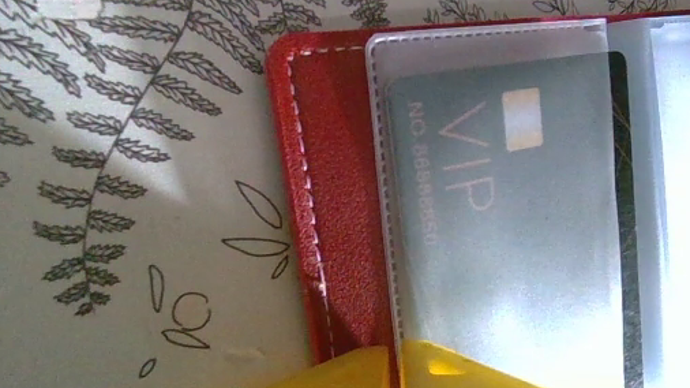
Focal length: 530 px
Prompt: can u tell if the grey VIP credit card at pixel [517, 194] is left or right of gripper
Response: right

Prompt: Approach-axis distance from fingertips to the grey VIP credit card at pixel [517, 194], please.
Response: about 23 mm

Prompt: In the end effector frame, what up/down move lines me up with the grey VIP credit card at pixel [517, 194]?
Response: 22 mm up

